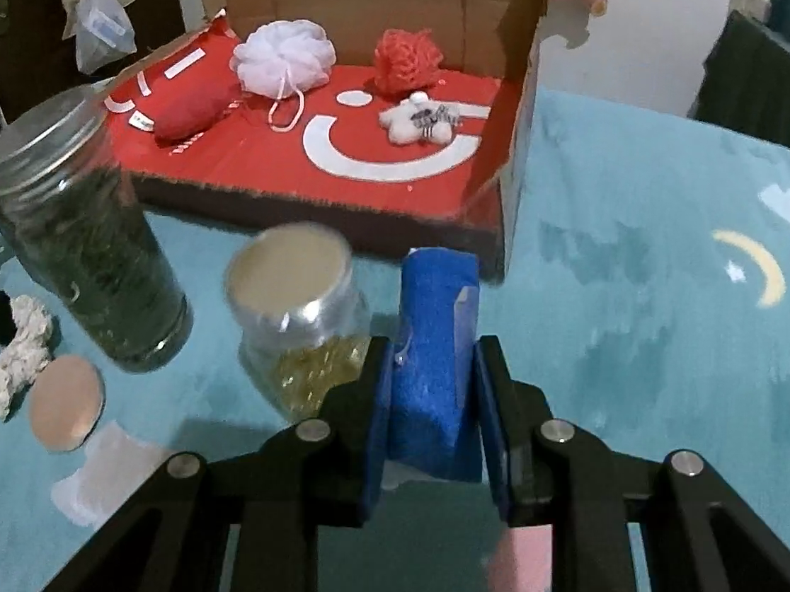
Does the plush toy at x=417, y=117 surpass 45 mm in width? Return a boolean.
True
Compute the depth of the plush toy at x=417, y=117 in camera coordinates.
It's roughly 320 mm from the lens.
Next, the distance between the plush toy at x=417, y=117 and the blue sponge at x=432, y=427.
My estimate is 258 mm.
